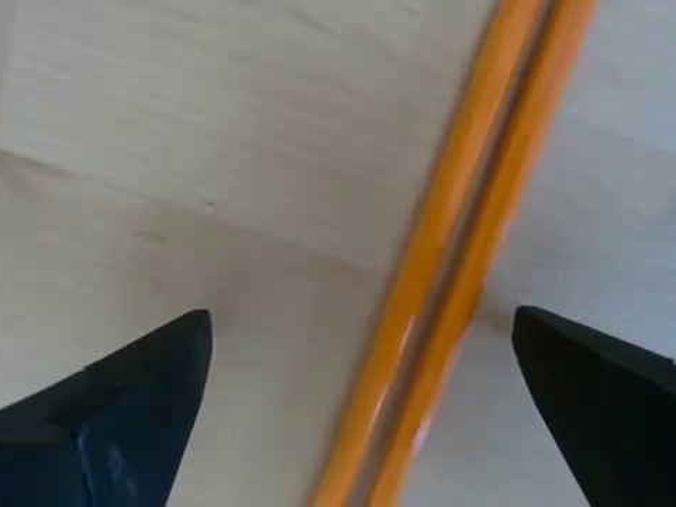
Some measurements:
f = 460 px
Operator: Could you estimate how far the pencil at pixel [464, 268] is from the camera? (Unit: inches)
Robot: Its depth is about 4.4 inches.
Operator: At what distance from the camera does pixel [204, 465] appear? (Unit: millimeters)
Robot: Estimated at 127 millimeters.
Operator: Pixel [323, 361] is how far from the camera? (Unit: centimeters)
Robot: The depth is 12.0 centimeters.
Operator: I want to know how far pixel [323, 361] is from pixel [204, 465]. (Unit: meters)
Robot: roughly 0.046 meters
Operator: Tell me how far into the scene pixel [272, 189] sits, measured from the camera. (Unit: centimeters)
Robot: Close to 11.1 centimeters.
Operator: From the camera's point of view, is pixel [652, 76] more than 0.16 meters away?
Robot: nope
